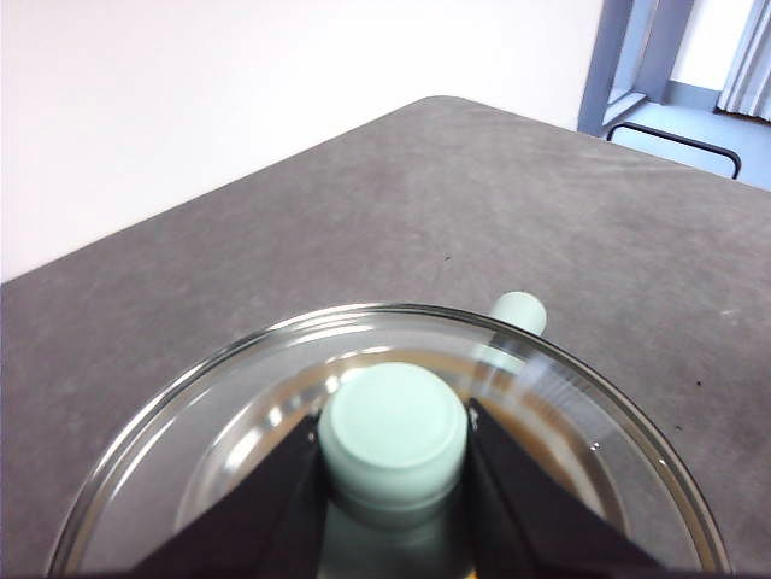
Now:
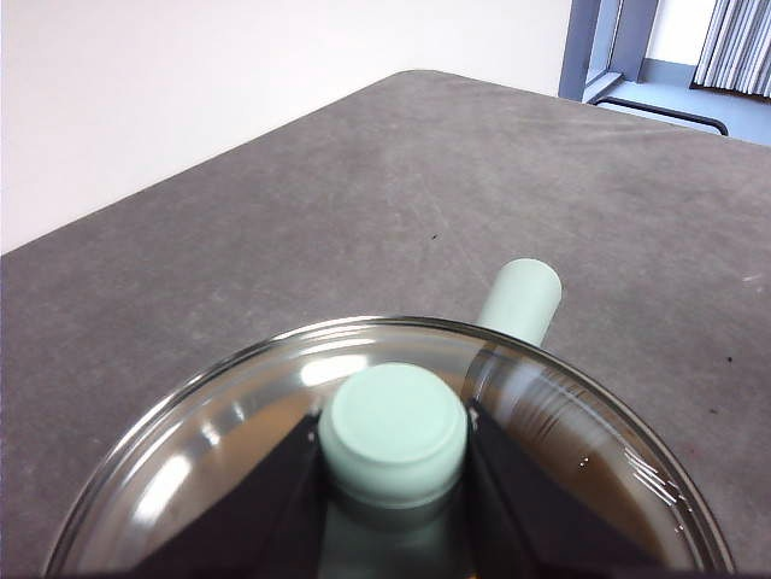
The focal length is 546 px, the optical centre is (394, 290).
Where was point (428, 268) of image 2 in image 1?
[440, 286]
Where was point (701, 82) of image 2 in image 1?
[724, 108]
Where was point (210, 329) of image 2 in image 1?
[249, 330]
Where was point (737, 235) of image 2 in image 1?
[721, 272]
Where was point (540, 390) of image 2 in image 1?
moved
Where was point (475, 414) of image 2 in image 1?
on the gripper
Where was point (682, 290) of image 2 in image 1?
[664, 319]
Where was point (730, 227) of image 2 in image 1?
[716, 264]
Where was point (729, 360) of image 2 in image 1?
[698, 384]
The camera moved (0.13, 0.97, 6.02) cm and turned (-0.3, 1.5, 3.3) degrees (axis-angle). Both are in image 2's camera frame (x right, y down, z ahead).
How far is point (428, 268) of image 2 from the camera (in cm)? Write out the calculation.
In image 1: (440, 286)
Lens distortion: small
Corrected for the turn = (440, 286) rotated by (0.3, -1.5, -3.3) degrees = (425, 281)
Shift in y = 281 - 268 = 13 px
Pixels from centre = 281 - 290 = -9 px
Depth = (focal length · move down - pixels from centre · move ahead) / shift = (546 · 0.97 - (-9) · 6.02) / 13 = (529.62 - (-54.18)) / 13 = 583.8 / 13 = 44.9 cm
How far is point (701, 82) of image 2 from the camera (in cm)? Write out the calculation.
In image 1: (724, 108)
Lens distortion: small
Corrected for the turn = (724, 108) rotated by (0.3, -1.5, -3.3) degrees = (694, 90)
Shift in y = 90 - 82 = 8 px, too small to triangulate
Depth ≈ 282.4 cm
